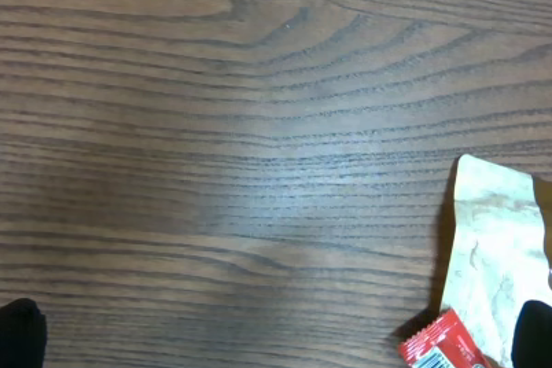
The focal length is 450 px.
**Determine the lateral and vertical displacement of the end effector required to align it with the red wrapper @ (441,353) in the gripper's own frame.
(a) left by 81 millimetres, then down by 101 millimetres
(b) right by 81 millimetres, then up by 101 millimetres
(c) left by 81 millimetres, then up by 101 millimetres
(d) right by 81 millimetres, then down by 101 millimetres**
(d) right by 81 millimetres, then down by 101 millimetres

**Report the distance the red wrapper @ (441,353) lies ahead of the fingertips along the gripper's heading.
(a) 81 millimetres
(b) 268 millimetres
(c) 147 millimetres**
(a) 81 millimetres

